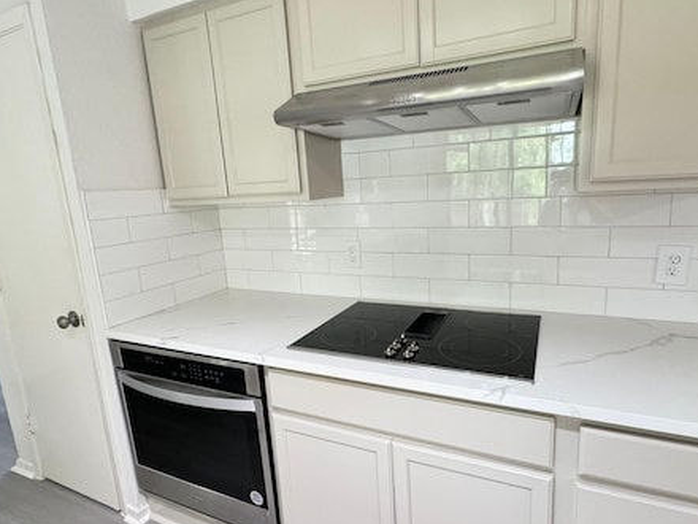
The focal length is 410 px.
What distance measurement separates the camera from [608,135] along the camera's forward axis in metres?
1.13

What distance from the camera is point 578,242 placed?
1479mm

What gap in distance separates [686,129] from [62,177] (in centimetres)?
211

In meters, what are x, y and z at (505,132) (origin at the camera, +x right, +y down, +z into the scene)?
(0.59, -0.48, 1.51)

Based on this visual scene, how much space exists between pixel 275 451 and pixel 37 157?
150 cm

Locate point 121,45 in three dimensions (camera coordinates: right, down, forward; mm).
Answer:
(-960, -920, 1809)

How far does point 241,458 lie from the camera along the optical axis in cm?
156

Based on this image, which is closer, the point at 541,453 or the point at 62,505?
the point at 541,453

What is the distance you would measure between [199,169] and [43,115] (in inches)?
22.8

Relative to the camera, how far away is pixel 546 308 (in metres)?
1.57

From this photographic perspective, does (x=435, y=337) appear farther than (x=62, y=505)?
No

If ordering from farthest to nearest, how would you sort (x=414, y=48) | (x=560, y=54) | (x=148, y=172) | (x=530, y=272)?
1. (x=148, y=172)
2. (x=530, y=272)
3. (x=414, y=48)
4. (x=560, y=54)

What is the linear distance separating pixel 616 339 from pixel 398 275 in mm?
855

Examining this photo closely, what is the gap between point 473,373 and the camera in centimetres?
113

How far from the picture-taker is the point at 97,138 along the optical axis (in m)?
1.73

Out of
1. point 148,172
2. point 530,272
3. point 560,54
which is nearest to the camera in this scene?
point 560,54

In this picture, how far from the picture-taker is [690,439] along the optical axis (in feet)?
2.94

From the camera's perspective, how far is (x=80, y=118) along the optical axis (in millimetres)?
1677

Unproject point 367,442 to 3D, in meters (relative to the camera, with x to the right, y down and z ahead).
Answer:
(0.06, 0.56, 1.29)

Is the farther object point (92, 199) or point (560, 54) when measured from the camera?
point (92, 199)

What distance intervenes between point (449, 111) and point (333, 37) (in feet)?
1.66

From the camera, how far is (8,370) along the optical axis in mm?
2261

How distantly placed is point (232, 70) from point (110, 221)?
0.80m
